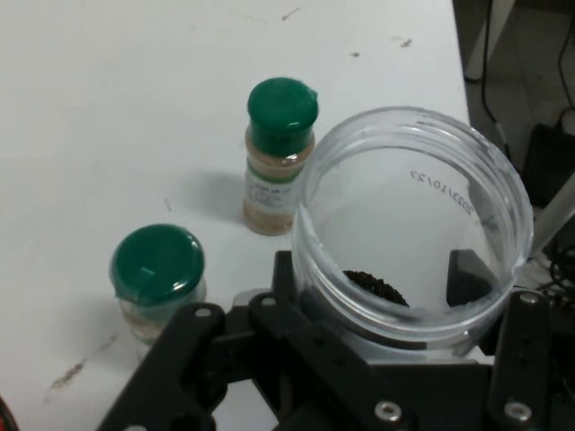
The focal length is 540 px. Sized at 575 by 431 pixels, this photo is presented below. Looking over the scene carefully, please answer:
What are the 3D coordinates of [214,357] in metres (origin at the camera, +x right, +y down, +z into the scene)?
(-0.018, 0.035, 0.133)

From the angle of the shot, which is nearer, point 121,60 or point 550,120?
point 121,60

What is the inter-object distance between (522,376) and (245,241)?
247 mm

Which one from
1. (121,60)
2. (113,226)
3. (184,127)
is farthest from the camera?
(121,60)

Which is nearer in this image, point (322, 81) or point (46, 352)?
point (46, 352)

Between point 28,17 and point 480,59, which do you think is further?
point 480,59

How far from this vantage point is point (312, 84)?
1.374ft

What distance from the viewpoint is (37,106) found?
387 mm

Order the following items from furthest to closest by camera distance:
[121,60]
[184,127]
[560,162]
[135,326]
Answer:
[560,162], [121,60], [184,127], [135,326]

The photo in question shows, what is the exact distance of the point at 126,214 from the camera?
34.6 cm

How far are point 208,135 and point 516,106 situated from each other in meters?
1.007

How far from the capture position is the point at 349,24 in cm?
45.9

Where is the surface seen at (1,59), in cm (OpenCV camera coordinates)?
(-21.3, -11.6, 40.8)

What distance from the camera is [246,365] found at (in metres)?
0.140

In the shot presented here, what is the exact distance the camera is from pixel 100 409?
283mm

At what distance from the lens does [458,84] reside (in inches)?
16.91

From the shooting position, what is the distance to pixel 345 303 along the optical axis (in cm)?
14.4

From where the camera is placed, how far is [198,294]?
22.9 cm

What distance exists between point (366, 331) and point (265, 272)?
18.9 cm

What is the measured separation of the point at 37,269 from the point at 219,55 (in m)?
0.212

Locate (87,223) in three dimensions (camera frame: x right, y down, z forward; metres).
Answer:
(-0.125, 0.005, 0.340)

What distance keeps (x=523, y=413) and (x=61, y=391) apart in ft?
0.838
